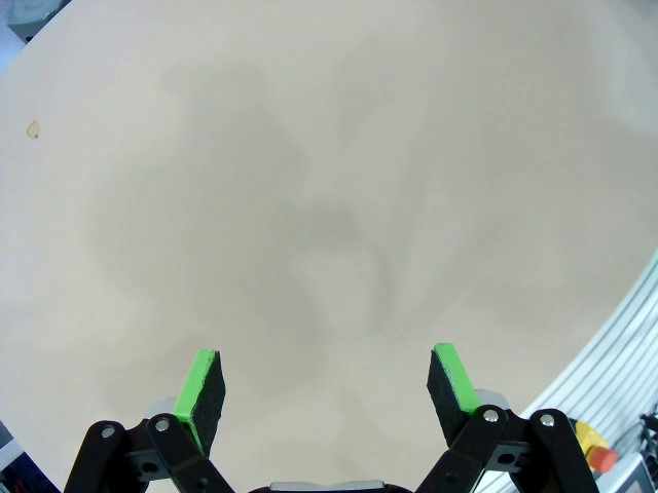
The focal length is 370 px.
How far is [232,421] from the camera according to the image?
10.89 inches

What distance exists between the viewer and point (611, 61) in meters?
0.29

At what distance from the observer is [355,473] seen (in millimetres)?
287

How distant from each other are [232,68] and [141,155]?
0.326 feet

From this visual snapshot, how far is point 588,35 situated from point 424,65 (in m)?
0.23

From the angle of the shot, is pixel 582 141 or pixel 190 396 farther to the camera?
pixel 582 141

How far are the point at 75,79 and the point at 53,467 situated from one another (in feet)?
1.26

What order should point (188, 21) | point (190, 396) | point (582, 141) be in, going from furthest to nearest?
point (582, 141), point (188, 21), point (190, 396)

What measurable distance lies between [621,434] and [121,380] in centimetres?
78.7

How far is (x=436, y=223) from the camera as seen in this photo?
0.921 feet

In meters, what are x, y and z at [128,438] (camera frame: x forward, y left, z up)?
(0.087, 0.058, -0.054)

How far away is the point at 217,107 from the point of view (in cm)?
26.3

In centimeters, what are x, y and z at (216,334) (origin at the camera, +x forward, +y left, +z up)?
(27.2, 8.5, -6.3)

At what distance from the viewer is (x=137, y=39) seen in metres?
0.25

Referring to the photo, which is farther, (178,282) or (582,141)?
(582,141)

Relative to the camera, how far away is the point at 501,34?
0.909ft

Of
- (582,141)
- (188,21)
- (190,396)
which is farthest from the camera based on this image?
(582,141)

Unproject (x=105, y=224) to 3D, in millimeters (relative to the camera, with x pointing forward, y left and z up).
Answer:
(261, 178, 23)

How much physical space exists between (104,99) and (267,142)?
0.15 m

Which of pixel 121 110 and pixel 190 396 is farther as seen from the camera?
pixel 121 110

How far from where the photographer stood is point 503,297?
0.29 metres

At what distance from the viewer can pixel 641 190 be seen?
298 mm

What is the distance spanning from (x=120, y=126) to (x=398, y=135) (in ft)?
0.73
